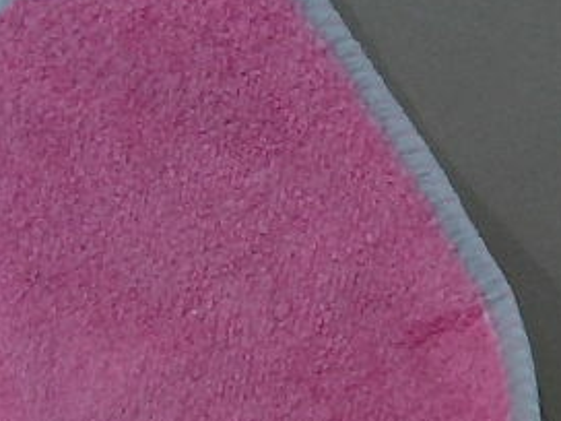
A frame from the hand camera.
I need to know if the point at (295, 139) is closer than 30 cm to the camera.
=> yes
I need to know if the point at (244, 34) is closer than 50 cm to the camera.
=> yes
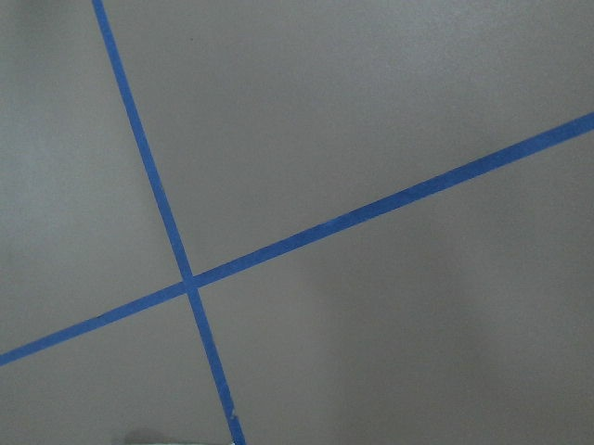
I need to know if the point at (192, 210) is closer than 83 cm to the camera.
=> yes
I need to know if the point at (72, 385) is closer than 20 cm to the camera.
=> no
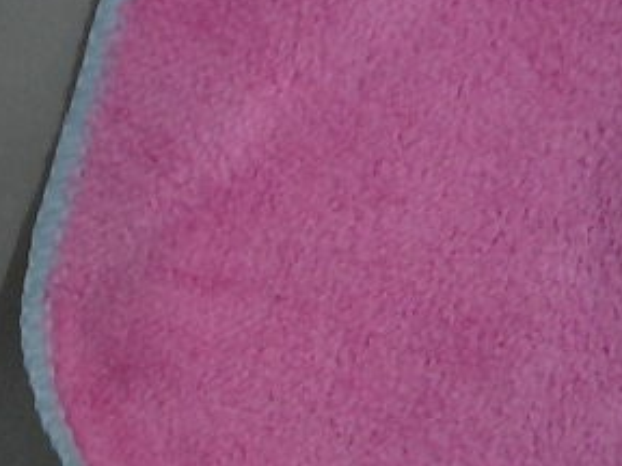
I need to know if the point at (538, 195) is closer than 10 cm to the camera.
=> no
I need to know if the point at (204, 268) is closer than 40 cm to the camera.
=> yes
